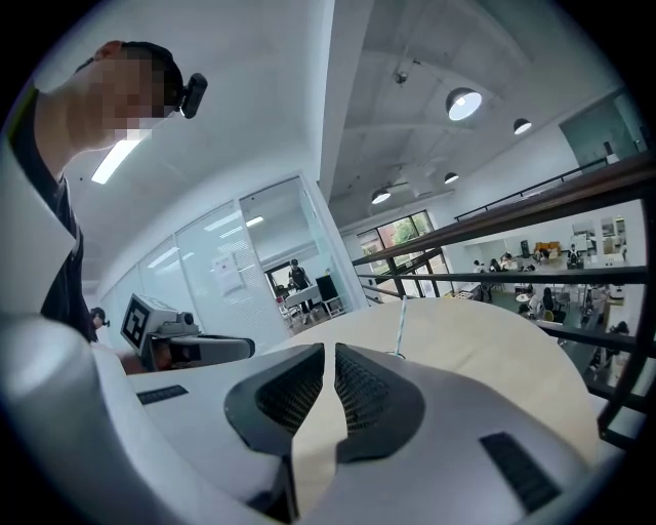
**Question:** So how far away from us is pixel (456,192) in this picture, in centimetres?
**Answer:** About 477.9 centimetres

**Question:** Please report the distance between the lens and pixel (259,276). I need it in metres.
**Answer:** About 1.772 metres

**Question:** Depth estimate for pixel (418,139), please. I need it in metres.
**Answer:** About 3.168 metres

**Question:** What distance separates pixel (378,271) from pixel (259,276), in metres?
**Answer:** About 4.137 metres

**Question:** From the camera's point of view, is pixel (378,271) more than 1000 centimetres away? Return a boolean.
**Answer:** False

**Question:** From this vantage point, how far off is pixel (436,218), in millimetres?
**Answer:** About 5510 millimetres

